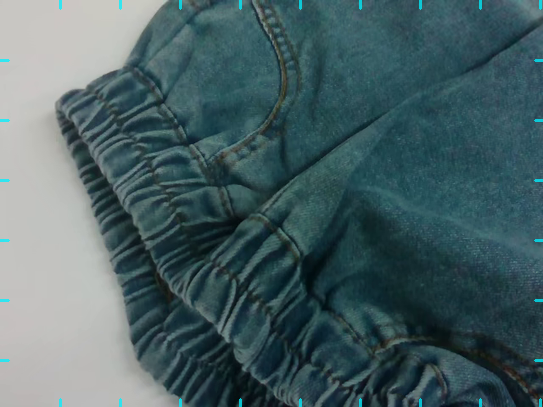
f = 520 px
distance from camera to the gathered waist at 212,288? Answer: Seen from the camera, the gathered waist at 212,288 lies at a depth of 21.2 cm.
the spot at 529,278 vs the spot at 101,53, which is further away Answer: Comparing how far the spot at 529,278 and the spot at 101,53 are from the camera, the farther is the spot at 101,53.
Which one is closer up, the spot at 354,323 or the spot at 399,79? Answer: Comparing the spot at 354,323 and the spot at 399,79, the smaller distance from the camera belongs to the spot at 354,323.
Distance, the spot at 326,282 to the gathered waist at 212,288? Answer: The Euclidean distance from the spot at 326,282 to the gathered waist at 212,288 measures 5.2 cm.
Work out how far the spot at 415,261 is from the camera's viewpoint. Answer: The spot at 415,261 is at a depth of 23.0 cm.
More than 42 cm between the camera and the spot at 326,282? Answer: no
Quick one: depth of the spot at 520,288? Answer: The image puts the spot at 520,288 at a depth of 22.5 cm.
